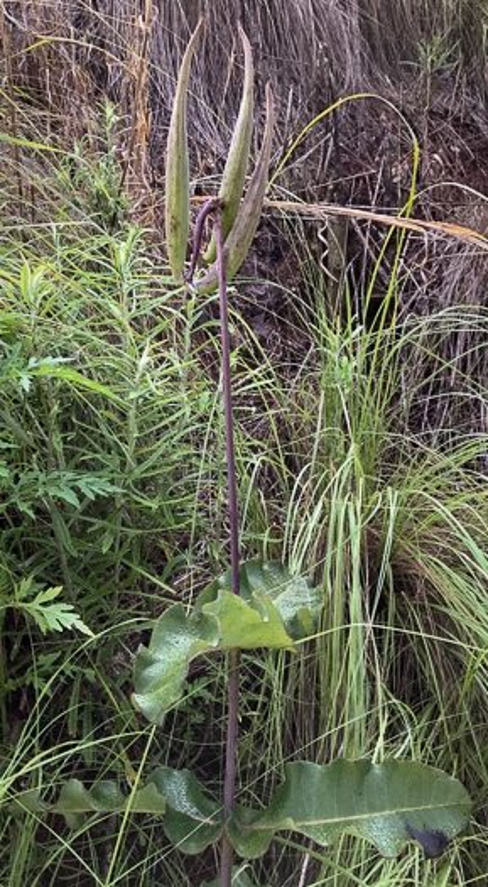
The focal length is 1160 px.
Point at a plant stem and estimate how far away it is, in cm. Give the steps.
Position in the image: (235, 561)
Endpoints: (220, 212), (230, 881)
Size in the image = sqrt((230 - 220)^2 + (881 - 212)^2) = 669 px
Physical size: about 33.3 cm
Depth = focal length * physical size / size in the image = 1160 * 33.3 / 669 = 57.7 cm
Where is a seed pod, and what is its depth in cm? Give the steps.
Position in the image: (179, 171)
Endpoints: (173, 276), (200, 19)
Size in the image = sqrt((200 - 173)^2 + (276 - 19)^2) = 258 px
Physical size: about 12.0 cm
Depth = focal length * physical size / size in the image = 1160 * 12.0 / 258 = 54.0 cm
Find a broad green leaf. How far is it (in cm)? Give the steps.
Position in the image: (358, 806)
Endpoints: (233, 813), (468, 801)
Size in the image = sqrt((468 - 233)^2 + (813 - 801)^2) = 235 px
Physical size: about 11.3 cm
Depth = focal length * physical size / size in the image = 1160 * 11.3 / 235 = 55.8 cm
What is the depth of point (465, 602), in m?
0.729
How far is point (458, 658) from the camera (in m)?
0.758
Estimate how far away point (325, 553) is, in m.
0.753
